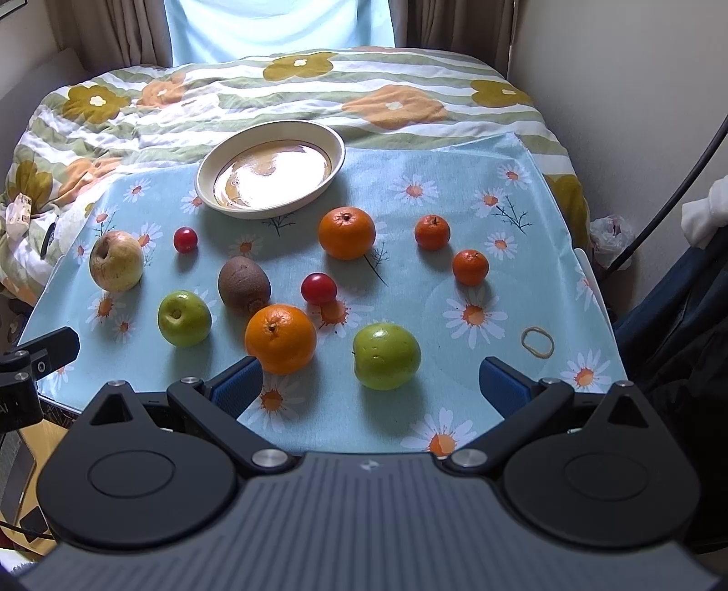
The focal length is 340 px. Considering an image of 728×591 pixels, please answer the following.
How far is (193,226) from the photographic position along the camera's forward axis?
38.4 centimetres

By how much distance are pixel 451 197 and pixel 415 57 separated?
0.992 m

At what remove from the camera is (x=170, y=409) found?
3.00 inches

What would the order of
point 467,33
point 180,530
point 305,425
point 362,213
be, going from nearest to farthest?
point 180,530 → point 305,425 → point 362,213 → point 467,33

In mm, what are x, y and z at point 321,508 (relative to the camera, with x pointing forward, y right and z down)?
(44, -7, 36)

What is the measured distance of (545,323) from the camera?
0.306 m

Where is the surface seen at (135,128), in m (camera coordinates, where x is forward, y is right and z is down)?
(0.886, -0.810, -0.528)

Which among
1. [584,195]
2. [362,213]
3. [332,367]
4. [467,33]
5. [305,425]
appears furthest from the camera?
[467,33]

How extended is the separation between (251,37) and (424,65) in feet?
2.947

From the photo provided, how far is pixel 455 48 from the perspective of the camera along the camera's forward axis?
1234mm

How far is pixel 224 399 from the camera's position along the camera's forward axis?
95 mm

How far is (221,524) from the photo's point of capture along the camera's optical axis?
0.038 m

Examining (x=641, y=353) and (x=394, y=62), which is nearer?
(x=641, y=353)

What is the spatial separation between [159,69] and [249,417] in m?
1.704

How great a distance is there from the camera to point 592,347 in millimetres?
264

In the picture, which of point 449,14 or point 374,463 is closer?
point 374,463

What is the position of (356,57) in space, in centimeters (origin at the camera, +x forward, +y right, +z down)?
(105.1, -4.4, -82.2)

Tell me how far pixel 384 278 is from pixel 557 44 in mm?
1143

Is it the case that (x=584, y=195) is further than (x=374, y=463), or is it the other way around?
(x=584, y=195)

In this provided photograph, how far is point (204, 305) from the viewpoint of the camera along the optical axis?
285mm

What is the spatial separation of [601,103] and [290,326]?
40.45 inches

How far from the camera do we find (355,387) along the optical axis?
10.89 inches

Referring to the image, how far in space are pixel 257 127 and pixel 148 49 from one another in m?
1.460
